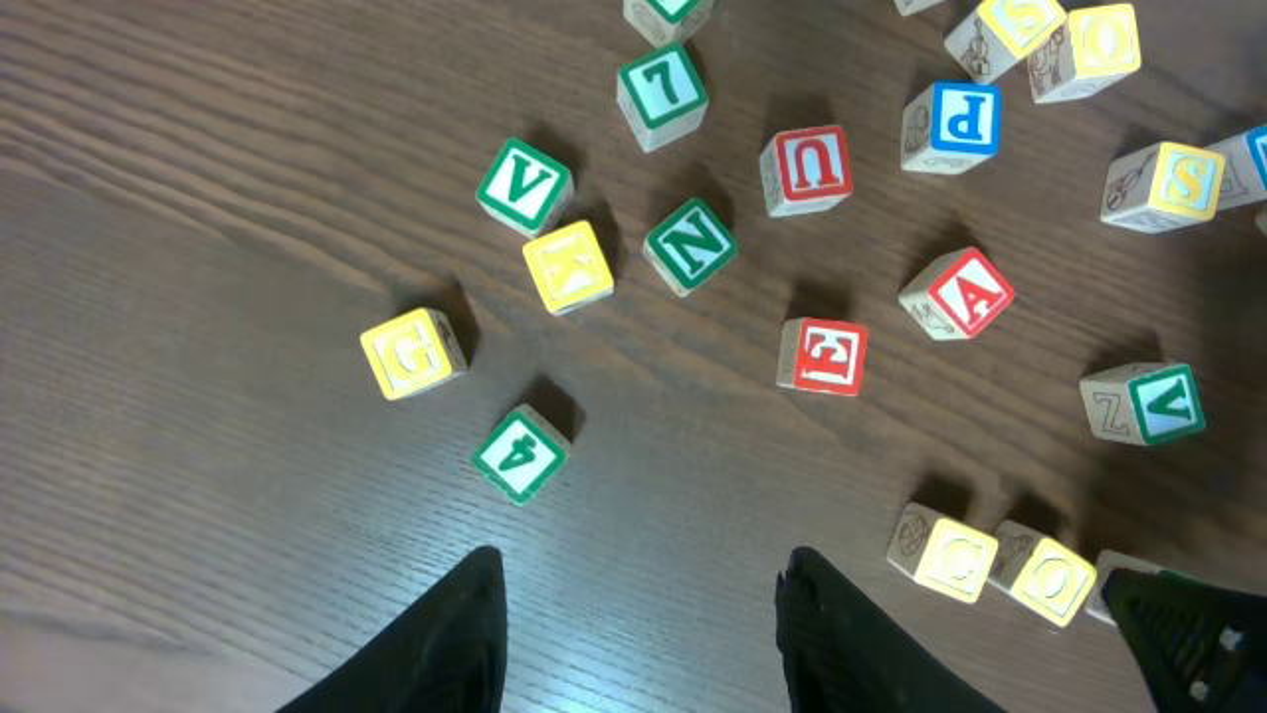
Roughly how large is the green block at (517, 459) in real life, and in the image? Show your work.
True size ≈ 3.3 cm
Opposite edges: (494, 484), (549, 425)
Size in the image = √((549 - 494)² + (484 - 425)²) = 81 px
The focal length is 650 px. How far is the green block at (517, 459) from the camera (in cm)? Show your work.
Depth = focal length × true size / size in the image = 650 × 3.3 / 81 = 26.5 cm
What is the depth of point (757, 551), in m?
0.30
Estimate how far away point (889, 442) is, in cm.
30.2
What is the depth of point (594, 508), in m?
0.30
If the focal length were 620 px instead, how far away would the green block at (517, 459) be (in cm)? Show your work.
Depth = focal length × true size / size in the image = 620 × 3.3 / 81 = 25.3 cm
